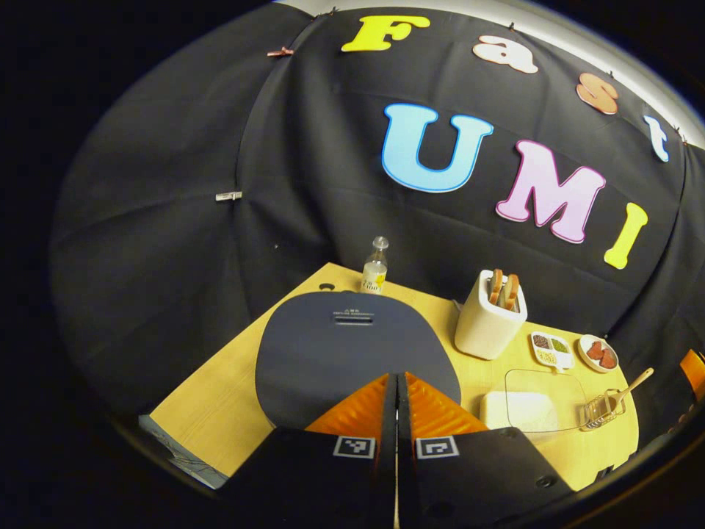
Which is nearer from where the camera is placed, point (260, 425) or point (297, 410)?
point (297, 410)

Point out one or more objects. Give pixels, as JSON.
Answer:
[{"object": "plate", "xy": [596, 353]}, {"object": "wire holder", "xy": [595, 415]}]

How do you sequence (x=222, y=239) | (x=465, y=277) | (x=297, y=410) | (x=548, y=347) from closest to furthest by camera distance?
(x=297, y=410) → (x=548, y=347) → (x=465, y=277) → (x=222, y=239)

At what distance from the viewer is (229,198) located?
742 mm

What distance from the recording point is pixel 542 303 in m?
0.61

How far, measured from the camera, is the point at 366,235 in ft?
2.45

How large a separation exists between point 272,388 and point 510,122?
0.83 metres

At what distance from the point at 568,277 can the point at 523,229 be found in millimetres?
275

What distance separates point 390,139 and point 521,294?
0.61 m

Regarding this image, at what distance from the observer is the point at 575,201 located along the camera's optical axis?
1.472 ft

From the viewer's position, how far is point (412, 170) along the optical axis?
626mm

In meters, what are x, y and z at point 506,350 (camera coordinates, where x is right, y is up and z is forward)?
(0.397, -0.262, 0.486)

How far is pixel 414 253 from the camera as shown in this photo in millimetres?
721

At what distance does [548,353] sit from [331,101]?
1.11m

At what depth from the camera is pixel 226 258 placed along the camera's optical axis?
84.5 cm

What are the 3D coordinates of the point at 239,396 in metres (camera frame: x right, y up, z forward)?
(-0.222, -0.266, 0.332)

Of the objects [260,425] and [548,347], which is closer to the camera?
[260,425]

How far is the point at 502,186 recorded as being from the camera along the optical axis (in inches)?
21.44
